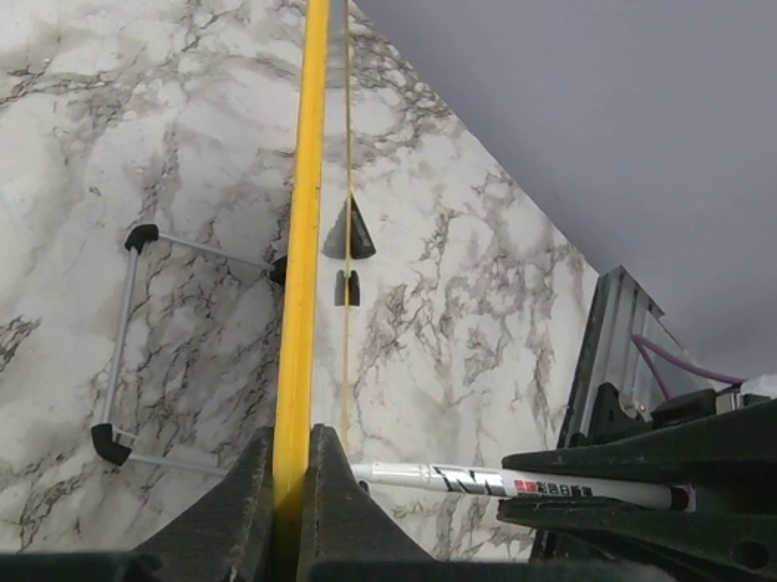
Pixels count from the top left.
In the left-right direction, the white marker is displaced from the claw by five centimetres to the right.
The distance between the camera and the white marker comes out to twenty-three centimetres.
